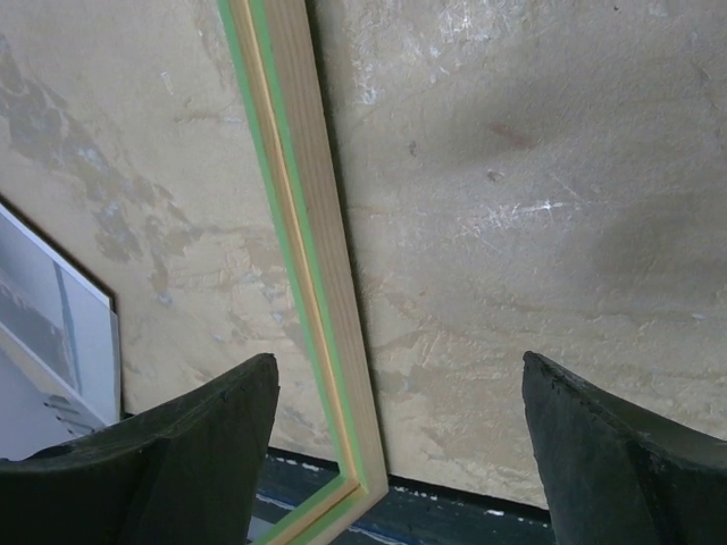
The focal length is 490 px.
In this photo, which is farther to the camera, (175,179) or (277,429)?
(277,429)

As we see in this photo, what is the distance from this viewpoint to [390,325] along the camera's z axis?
230 mm

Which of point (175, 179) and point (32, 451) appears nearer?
point (175, 179)

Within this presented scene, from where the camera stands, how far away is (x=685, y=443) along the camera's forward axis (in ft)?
0.238

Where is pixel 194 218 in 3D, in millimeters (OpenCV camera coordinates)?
(-90, -29, 274)

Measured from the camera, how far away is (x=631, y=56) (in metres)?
0.120

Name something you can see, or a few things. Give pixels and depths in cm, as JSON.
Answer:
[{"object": "table", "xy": [618, 170], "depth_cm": 13.6}]

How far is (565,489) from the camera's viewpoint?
0.104 m

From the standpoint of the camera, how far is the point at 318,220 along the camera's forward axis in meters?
0.198

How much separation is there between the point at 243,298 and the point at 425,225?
0.466 ft

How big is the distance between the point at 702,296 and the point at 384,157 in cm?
11.5

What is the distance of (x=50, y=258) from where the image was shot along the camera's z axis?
0.412 metres

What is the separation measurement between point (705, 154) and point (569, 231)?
44mm

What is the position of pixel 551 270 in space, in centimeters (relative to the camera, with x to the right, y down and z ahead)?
(6.5, -0.1, 16.6)

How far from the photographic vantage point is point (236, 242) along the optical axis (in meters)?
0.264

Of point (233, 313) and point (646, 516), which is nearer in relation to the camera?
point (646, 516)

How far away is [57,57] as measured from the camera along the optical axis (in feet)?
0.867

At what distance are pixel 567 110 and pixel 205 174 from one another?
0.572ft
